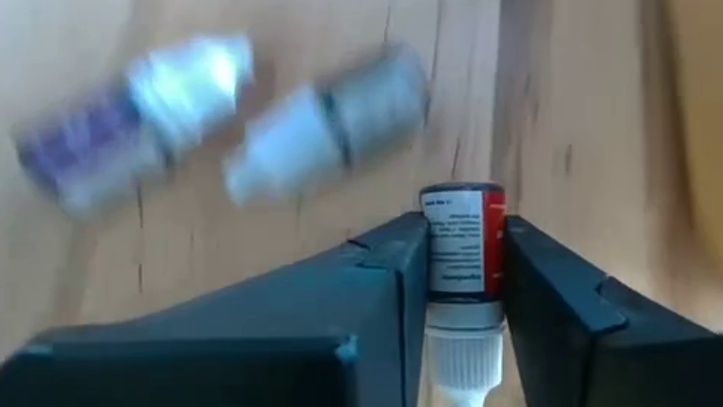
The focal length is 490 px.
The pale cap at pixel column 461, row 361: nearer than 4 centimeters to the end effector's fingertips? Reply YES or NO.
YES.
